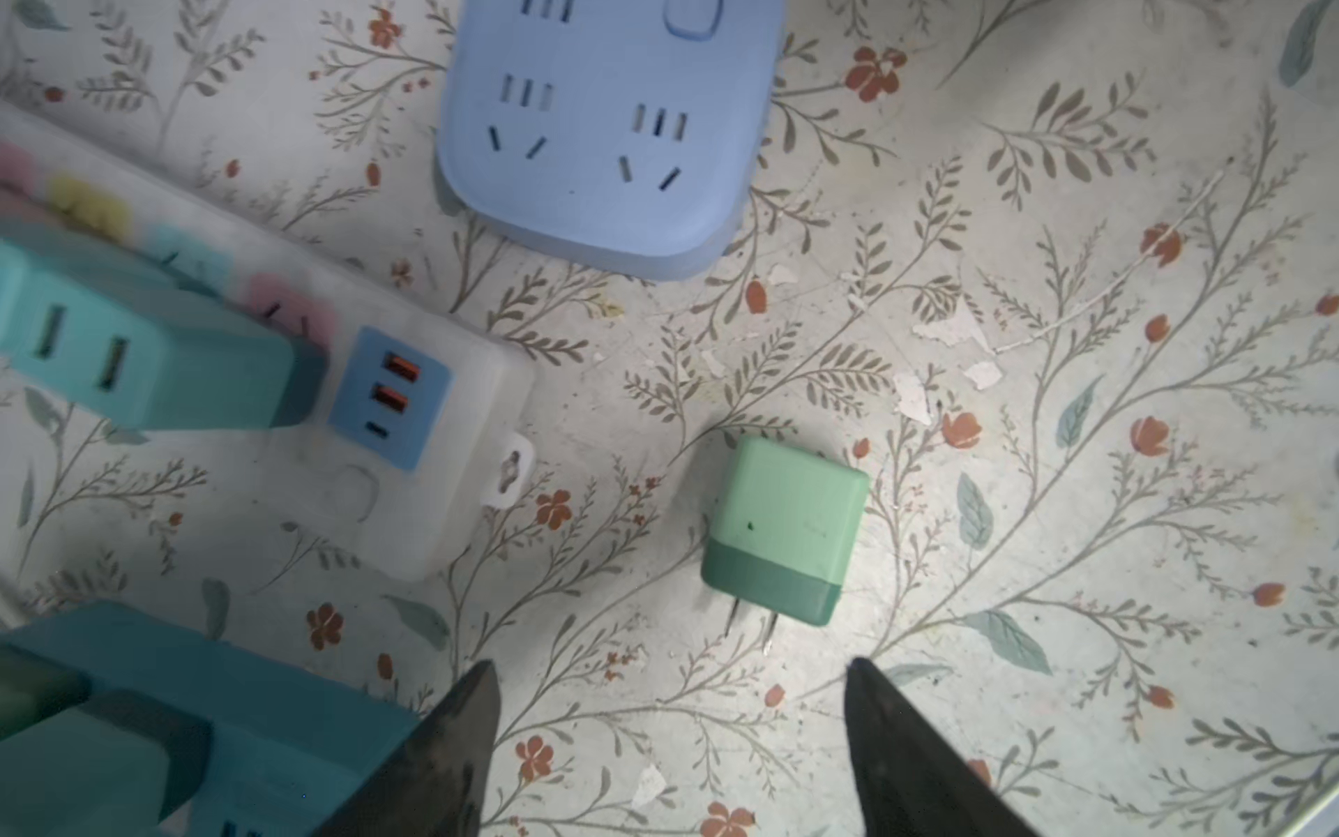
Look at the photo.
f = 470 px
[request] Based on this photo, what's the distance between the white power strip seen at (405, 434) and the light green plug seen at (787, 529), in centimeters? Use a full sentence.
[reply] distance from the white power strip seen at (405, 434) to the light green plug seen at (787, 529) is roughly 12.1 centimeters
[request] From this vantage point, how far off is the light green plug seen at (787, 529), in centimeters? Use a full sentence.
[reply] The camera is separated from the light green plug seen at (787, 529) by 13.9 centimeters.
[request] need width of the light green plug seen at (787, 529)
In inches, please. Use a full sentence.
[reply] In reality, the light green plug seen at (787, 529) is 1.6 inches wide.
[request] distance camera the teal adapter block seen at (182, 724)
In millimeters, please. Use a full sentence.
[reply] The estimated depth of the teal adapter block seen at (182, 724) from the camera is 153 millimeters.
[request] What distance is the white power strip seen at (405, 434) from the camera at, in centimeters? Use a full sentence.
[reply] The white power strip seen at (405, 434) sits 14.8 centimeters from the camera.
